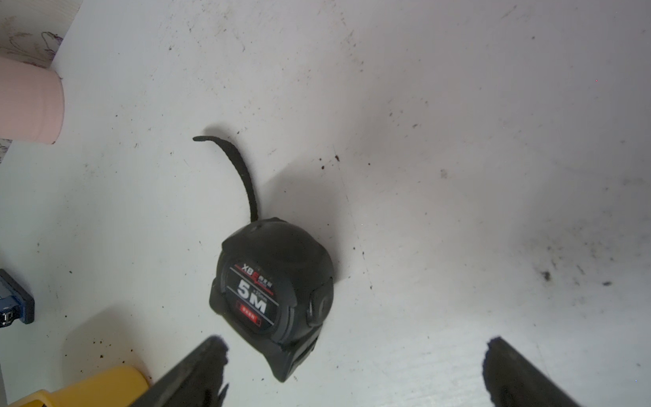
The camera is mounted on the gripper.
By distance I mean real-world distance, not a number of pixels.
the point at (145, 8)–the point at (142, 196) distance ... 168 mm.
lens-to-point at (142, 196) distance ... 278 mm.
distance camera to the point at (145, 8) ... 267 mm.
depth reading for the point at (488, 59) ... 121 mm.
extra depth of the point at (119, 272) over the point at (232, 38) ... 99 mm.
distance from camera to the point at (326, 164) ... 169 mm.
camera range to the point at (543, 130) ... 111 mm.
